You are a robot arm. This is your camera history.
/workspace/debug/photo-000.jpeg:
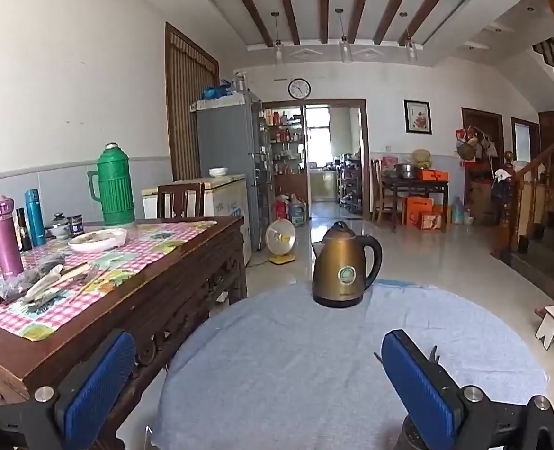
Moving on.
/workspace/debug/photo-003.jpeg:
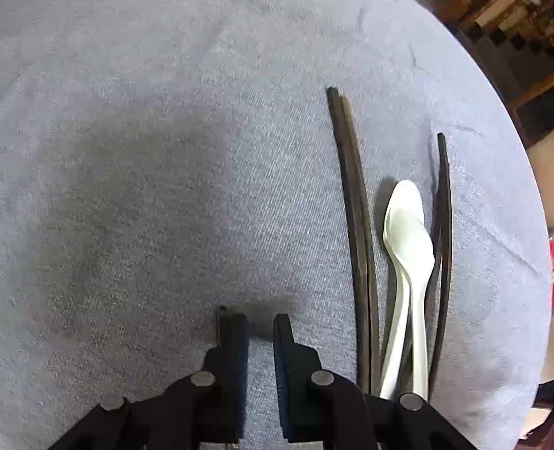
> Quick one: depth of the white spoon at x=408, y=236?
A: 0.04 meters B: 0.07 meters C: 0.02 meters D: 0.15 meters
D
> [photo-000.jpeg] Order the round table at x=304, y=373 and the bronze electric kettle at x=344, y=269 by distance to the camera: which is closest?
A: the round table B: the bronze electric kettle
A
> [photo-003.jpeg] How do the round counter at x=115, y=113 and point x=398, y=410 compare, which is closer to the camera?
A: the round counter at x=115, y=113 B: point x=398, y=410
B
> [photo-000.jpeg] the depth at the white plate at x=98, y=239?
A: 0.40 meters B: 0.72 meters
B
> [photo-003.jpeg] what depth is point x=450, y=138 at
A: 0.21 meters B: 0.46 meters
A
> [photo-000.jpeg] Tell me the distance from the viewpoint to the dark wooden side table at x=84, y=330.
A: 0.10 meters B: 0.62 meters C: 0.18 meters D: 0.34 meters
D
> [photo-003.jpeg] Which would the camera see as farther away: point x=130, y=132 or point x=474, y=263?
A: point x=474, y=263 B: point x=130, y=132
A
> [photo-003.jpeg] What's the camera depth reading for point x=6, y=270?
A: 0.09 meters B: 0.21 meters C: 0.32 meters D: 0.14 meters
A
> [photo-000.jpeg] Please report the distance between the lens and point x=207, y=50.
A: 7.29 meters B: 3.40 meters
B
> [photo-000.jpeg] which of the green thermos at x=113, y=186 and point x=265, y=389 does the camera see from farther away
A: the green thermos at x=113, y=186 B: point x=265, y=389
A
